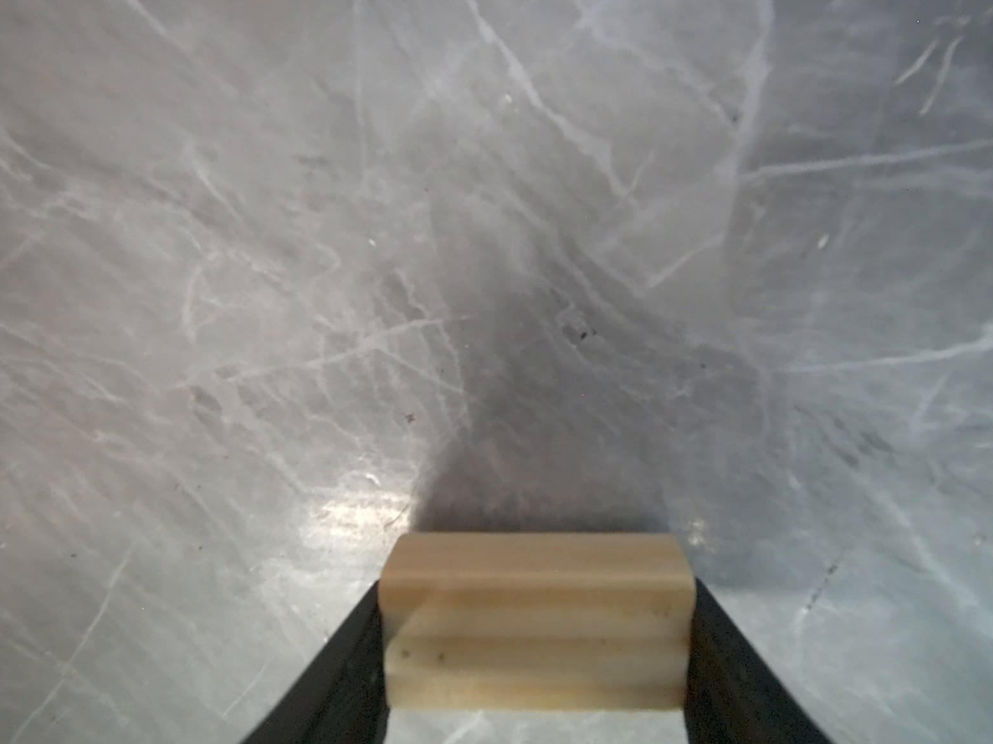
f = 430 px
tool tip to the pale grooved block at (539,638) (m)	0.012
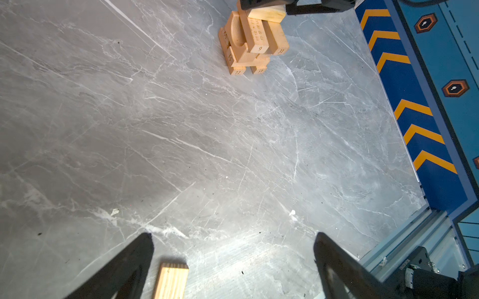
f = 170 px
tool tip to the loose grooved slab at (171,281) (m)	0.135
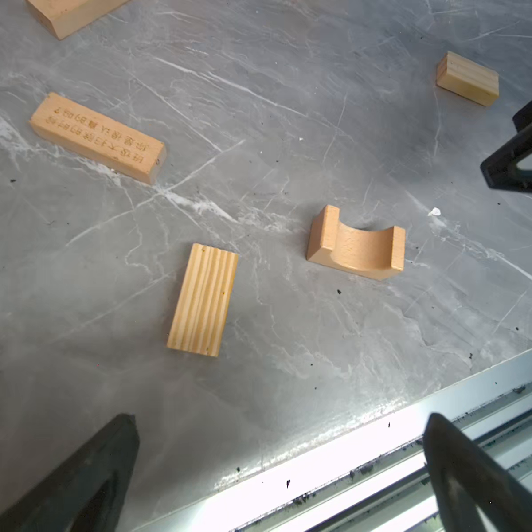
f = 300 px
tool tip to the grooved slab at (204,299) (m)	0.099
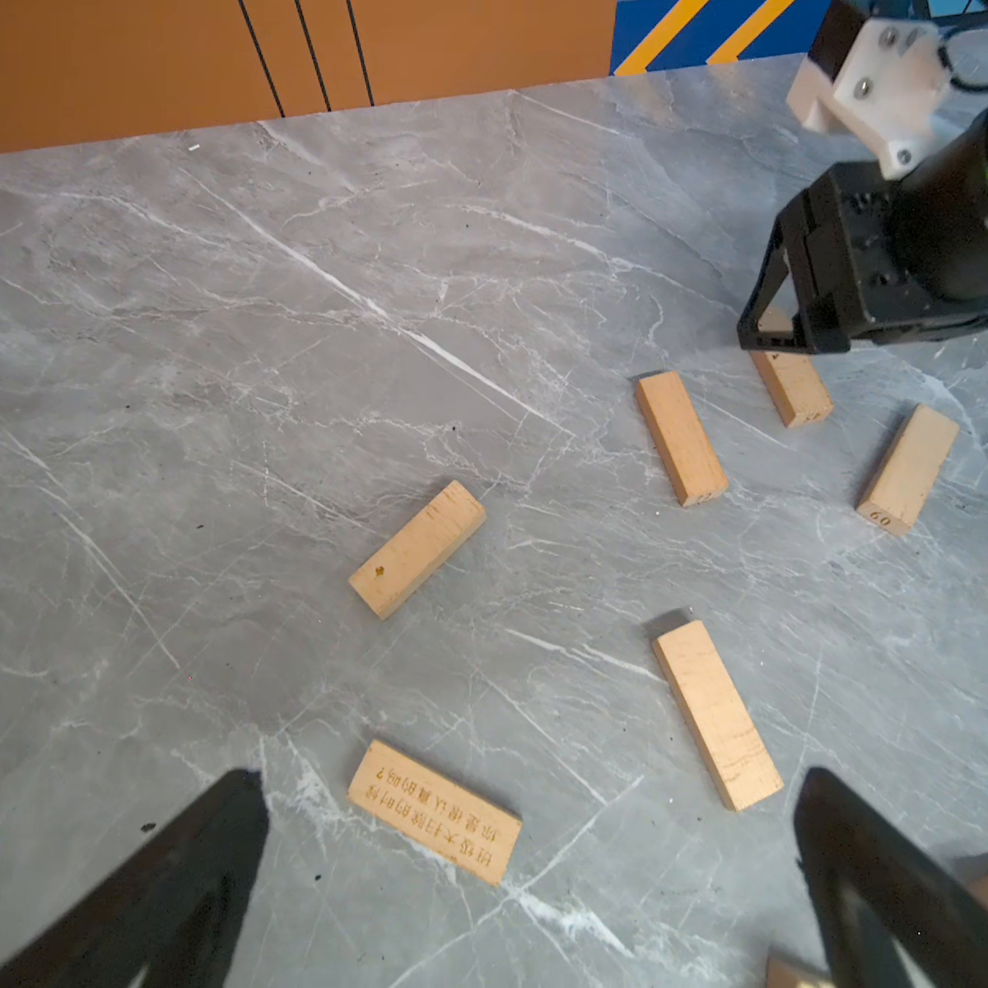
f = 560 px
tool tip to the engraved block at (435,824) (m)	0.172
